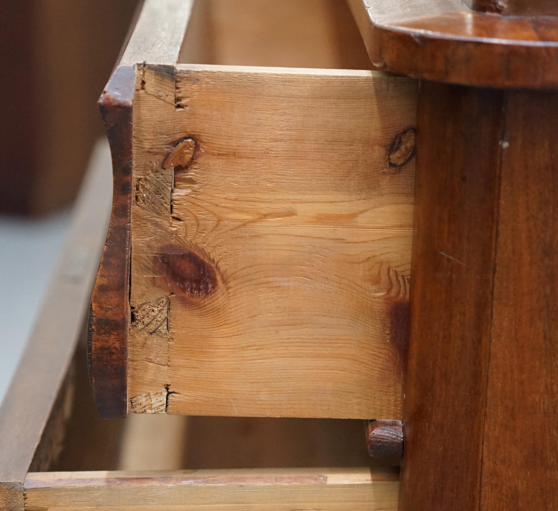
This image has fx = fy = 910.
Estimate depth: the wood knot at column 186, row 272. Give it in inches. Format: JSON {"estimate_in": 16.4}
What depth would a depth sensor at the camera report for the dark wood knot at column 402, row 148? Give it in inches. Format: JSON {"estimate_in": 16.0}
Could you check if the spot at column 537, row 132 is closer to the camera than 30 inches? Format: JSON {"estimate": true}
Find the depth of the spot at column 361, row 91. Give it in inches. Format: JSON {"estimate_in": 15.6}
